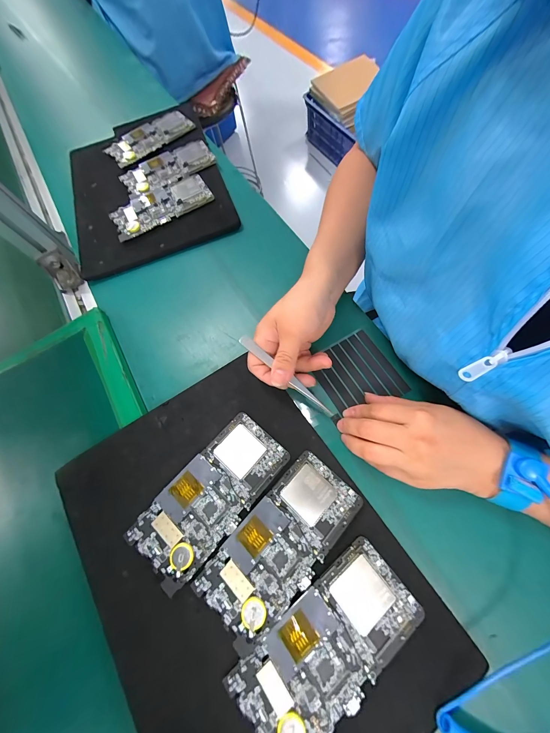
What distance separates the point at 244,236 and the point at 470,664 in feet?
1.718

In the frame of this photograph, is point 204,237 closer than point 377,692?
No

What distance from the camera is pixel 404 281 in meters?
0.250

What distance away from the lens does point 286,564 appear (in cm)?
24.2

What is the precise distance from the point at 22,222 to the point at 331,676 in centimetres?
57.2

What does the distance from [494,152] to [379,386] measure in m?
0.216

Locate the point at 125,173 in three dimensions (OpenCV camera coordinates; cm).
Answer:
(-24.8, -32.2, 45.6)

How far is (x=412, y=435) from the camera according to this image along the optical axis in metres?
0.233

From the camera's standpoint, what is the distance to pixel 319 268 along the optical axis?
29.6 cm

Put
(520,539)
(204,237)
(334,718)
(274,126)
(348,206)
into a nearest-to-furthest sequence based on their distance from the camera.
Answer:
1. (334,718)
2. (520,539)
3. (348,206)
4. (204,237)
5. (274,126)

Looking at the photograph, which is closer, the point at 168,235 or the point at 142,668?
the point at 142,668

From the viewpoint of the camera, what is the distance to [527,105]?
15.0cm

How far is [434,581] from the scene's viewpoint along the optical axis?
26.0cm

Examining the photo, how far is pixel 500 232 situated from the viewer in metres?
0.172

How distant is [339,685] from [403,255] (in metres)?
0.352

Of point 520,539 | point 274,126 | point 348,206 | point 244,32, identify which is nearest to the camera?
point 520,539

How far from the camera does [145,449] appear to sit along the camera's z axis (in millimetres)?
288

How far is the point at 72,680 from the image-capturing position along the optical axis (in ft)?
2.201

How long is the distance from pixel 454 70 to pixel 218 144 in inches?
63.66

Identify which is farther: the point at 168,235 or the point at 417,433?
the point at 168,235

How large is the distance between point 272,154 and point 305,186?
0.394 m

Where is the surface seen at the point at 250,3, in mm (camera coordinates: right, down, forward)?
(-104, -1565, 1180)

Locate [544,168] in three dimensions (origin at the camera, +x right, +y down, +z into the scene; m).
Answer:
(0.146, -0.107, 0.148)
